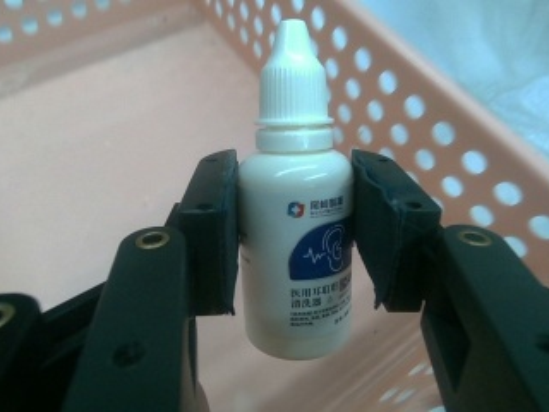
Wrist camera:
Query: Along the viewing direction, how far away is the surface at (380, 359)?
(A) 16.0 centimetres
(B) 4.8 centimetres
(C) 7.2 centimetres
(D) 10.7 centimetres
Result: (A)
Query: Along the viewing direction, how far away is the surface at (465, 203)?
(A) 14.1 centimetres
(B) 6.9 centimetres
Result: (A)
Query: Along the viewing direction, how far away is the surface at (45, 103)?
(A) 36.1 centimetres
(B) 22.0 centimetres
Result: (B)
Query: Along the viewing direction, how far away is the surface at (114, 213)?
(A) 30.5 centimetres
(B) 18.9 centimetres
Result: (B)
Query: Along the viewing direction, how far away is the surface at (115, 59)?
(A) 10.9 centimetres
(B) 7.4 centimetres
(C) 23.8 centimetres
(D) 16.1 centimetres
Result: (C)
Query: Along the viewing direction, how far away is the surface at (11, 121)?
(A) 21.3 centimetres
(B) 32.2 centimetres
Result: (A)
